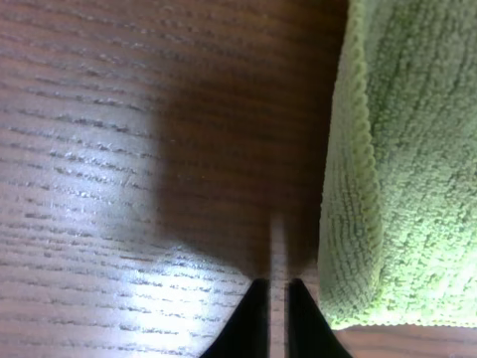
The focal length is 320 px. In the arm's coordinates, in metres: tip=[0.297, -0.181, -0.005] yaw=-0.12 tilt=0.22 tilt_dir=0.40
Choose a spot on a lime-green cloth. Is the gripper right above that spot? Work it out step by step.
Lime-green cloth: pixel (454, 249)
Going straight down, the gripper lands at: (266, 279)
Offset right in the image ≈ 0.060 m
Offset up in the image ≈ 0.009 m
Image right, in the arm's axes = (cos(yaw), sin(yaw)) = (cos(-0.12), sin(-0.12)) = (0.993, -0.120)
Image up, in the arm's axes = (-sin(yaw), cos(yaw)) = (0.120, 0.993)
Move = offset right × image right + offset up × image up = 0.060 × (0.993, -0.120) + 0.009 × (0.120, 0.993) = (0.061, 0.002) m
Target = tip + move = (0.297, -0.181) + (0.061, 0.002) = (0.358, -0.179) m
Distance to move = √(0.061² + 0.002²) = 0.061 m
Lined up (within 0.02 m)? 0.061 ≥ 0.02, so no
